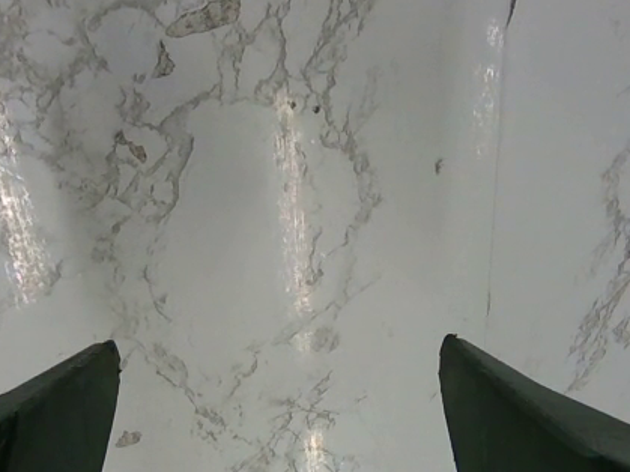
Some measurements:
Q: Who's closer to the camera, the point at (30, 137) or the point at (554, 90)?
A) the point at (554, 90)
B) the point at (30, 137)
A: B
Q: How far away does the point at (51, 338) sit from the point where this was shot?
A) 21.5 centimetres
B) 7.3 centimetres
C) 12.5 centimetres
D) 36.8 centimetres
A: A
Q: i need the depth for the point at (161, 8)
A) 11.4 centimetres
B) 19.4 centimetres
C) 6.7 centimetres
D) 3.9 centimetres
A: B
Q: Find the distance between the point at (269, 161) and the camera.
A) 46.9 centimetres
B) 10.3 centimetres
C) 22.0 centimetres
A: C
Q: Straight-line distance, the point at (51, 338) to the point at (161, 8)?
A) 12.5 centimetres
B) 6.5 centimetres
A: A
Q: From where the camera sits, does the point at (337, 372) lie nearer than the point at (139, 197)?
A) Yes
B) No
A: B
